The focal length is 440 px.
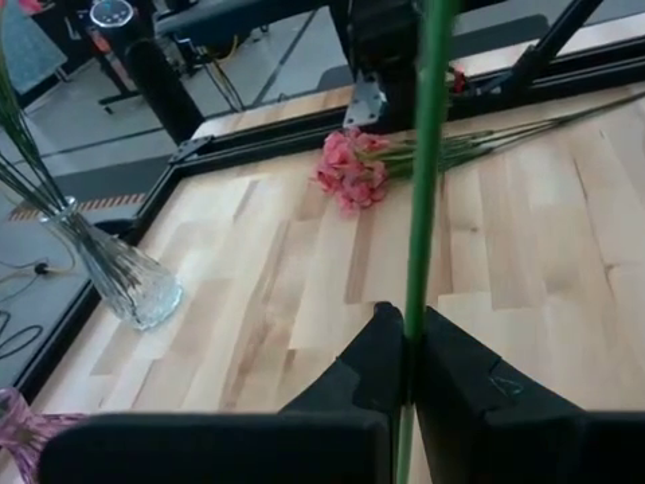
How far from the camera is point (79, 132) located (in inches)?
159.77

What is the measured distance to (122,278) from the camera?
1.464ft

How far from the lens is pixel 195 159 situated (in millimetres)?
698

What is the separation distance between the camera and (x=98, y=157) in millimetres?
3459

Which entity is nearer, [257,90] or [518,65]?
[518,65]

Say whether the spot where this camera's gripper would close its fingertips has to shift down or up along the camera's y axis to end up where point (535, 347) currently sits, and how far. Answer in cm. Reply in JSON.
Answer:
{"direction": "down", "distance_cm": 5.6}

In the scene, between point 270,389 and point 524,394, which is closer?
point 524,394

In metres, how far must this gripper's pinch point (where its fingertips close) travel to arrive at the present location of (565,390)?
0.23

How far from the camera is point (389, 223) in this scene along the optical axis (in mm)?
452

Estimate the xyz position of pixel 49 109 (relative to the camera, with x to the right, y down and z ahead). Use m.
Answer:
(-2.835, -1.380, 4.827)

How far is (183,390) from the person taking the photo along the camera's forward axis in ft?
1.30

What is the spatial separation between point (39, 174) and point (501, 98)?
49.0 cm

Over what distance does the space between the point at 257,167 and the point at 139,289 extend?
0.26m

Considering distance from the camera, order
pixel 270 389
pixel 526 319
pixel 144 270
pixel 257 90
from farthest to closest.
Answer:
pixel 257 90
pixel 144 270
pixel 270 389
pixel 526 319

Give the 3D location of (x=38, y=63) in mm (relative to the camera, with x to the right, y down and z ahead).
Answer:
(-2777, -1750, 4562)

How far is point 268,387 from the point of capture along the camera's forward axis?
0.36 meters

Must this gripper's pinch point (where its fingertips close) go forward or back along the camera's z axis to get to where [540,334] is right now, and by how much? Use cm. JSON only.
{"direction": "forward", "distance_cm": 19.6}

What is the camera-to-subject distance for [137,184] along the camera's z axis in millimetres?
2896

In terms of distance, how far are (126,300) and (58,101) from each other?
5.39 meters

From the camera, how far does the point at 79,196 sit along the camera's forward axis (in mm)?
3056

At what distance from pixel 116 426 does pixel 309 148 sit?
0.60 meters

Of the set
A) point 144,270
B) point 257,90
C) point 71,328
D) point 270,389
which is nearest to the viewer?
point 270,389

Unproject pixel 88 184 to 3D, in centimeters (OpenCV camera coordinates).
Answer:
(-160.3, -39.2, 316.1)

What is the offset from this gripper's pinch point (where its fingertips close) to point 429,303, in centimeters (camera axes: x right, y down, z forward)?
(7.0, 3.2, 25.4)

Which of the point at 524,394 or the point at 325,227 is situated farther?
the point at 325,227

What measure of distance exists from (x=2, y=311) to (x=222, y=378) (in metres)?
2.47

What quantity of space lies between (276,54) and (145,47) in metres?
2.39
